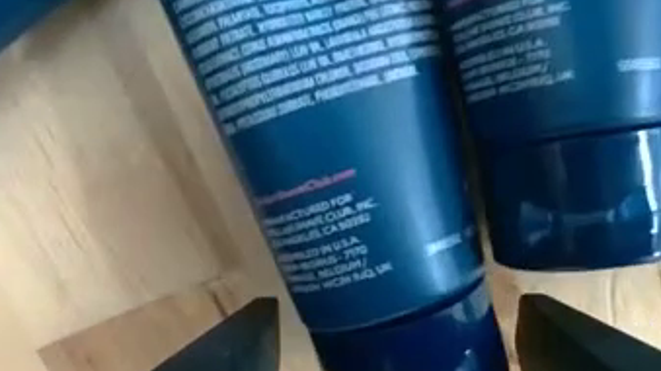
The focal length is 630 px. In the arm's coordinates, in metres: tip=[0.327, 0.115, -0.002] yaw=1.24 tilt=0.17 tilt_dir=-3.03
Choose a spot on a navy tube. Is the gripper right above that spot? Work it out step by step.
Navy tube: at (320, 131)
Where the gripper would land: (410, 317)
Gap right in the image ≈ -0.013 m
Gap up in the image ≈ 0.034 m
Image right, in the arm's axes = (cos(yaw), sin(yaw)) = (cos(1.24), sin(1.24)) = (0.325, 0.946)
Image up, in the arm's axes = (-sin(yaw), cos(yaw)) = (-0.946, 0.325)
Move = gap right × image right + gap up × image up = -0.013 × (0.325, 0.946) + 0.034 × (-0.946, 0.325) = (-0.036, -0.001) m
Goal = tip + move = (0.327, 0.115) + (-0.036, -0.001) = (0.291, 0.114) m
Length of the move = √((-0.036)² + (-0.001)²) = 0.036 m
Lined up (within 0.02 m)? 0.036 ≥ 0.02, so no
